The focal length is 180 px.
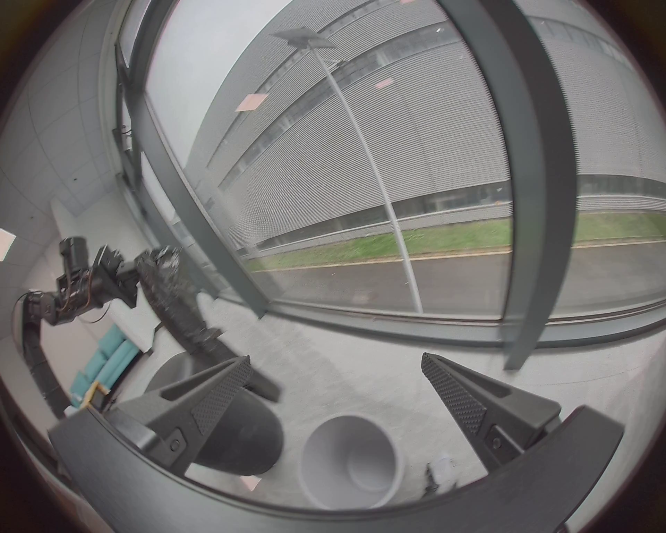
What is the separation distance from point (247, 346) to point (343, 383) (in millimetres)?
759

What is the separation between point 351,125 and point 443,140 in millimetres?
217

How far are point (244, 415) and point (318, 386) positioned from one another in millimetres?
316

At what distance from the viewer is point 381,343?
703 millimetres

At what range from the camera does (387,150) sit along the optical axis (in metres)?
0.37

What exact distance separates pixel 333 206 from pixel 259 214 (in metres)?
0.38

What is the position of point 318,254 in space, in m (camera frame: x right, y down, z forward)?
(-0.057, -0.053, 0.727)

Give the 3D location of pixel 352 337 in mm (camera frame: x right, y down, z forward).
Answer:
(92, 322, 795)

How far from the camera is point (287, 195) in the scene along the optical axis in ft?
2.00

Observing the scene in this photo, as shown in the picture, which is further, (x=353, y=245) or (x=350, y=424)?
(x=353, y=245)

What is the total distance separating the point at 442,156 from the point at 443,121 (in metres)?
0.08

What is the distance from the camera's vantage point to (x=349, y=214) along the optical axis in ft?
1.77

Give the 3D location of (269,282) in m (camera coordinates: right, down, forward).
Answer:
(-0.405, 0.094, 1.114)

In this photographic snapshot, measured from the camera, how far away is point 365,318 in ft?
2.61

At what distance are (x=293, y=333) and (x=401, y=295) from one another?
660 millimetres

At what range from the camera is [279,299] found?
1214 millimetres

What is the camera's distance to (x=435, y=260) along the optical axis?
484 mm

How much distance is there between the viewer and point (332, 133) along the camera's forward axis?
0.40 metres

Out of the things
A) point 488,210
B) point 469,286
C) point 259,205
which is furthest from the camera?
point 259,205

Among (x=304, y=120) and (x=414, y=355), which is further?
(x=414, y=355)

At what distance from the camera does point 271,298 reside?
1.28 m

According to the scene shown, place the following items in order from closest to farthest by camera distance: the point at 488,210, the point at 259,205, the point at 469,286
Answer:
the point at 488,210
the point at 469,286
the point at 259,205
